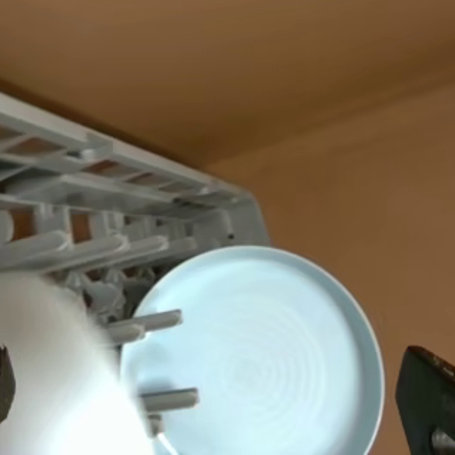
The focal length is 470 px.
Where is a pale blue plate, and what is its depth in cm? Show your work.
Pixel: (272, 346)
Endpoints: (123, 350), (378, 350)
Size in pixels = 378 - 123 = 255 px
True size ≈ 18.1 cm
Depth = focal length * true size / size in pixels = 470 * 18.1 / 255 = 33.4 cm
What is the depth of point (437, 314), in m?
0.489
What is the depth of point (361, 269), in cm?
52.3
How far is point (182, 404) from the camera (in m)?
0.302
